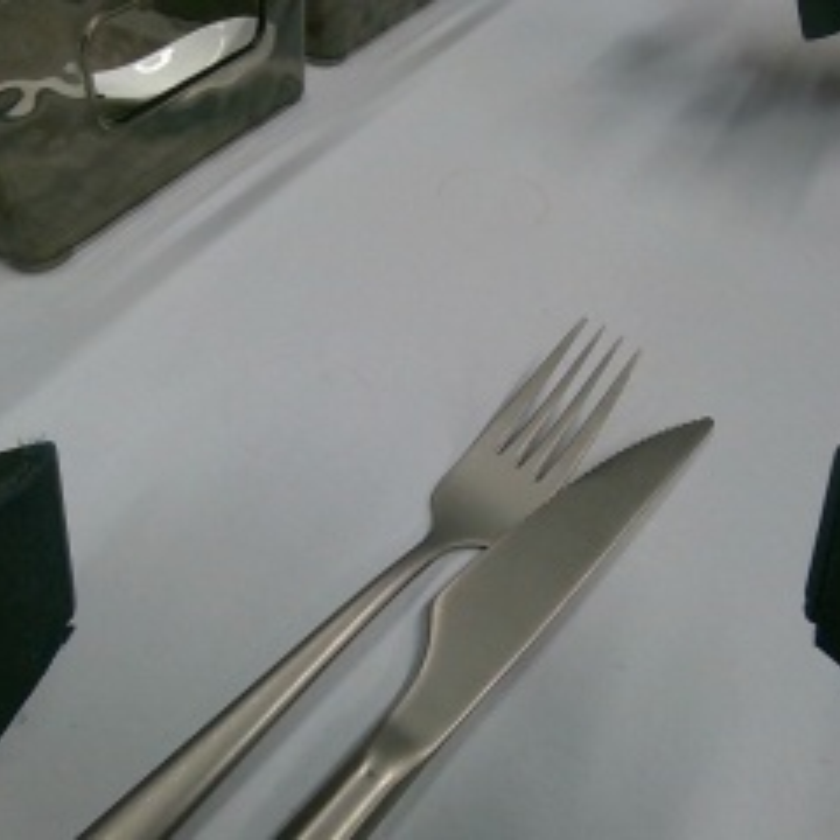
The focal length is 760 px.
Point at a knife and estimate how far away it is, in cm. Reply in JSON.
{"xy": [512, 589], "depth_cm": 16.3}
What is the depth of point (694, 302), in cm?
23.7
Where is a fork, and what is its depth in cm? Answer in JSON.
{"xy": [516, 463], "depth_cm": 18.8}
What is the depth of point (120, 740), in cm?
13.8
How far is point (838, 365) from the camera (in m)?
0.221
